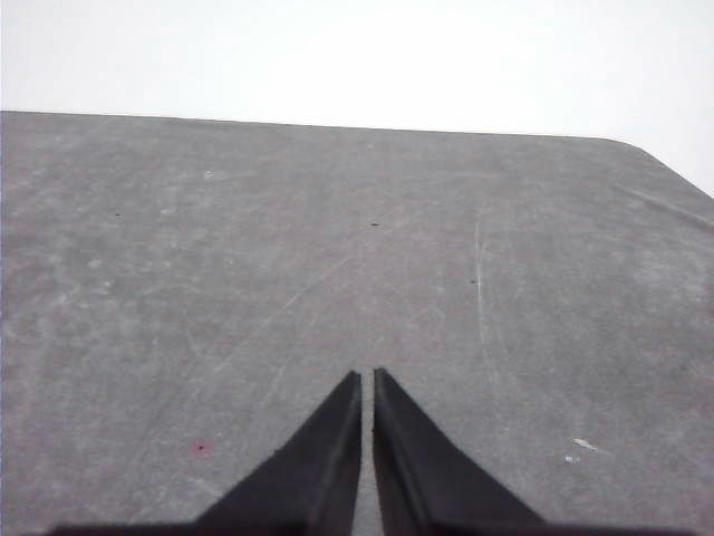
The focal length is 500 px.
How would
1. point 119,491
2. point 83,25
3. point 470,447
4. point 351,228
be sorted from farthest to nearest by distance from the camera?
point 83,25 > point 351,228 > point 470,447 > point 119,491

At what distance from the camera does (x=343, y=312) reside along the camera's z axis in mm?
344

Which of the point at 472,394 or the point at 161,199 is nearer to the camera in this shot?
the point at 472,394

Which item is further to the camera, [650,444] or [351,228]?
[351,228]

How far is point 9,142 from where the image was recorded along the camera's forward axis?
1.897 feet

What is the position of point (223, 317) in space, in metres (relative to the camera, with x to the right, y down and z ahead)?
(-0.094, 0.034, 0.332)

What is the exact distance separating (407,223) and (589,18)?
39.4 centimetres

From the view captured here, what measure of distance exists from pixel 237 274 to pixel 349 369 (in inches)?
5.10

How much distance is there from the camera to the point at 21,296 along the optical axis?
0.339 meters

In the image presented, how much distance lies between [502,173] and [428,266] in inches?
9.47

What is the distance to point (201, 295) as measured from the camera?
1.152 feet

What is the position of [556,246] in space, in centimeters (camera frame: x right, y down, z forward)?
(16.6, -1.8, 44.3)

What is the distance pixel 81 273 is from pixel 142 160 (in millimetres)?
231

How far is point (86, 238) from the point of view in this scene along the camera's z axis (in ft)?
1.340

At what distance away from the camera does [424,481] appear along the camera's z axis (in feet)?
0.249

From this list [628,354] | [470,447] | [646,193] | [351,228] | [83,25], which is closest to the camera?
[470,447]

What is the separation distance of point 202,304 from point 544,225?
1.038 feet

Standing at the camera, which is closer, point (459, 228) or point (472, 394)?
point (472, 394)

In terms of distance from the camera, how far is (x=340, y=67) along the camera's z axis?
0.658 meters

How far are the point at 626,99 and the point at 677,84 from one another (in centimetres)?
6.6

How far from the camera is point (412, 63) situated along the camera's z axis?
25.81 inches

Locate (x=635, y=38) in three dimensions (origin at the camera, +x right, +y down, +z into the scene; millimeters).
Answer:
(339, -287, 639)

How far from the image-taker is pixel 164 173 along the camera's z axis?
0.528 m
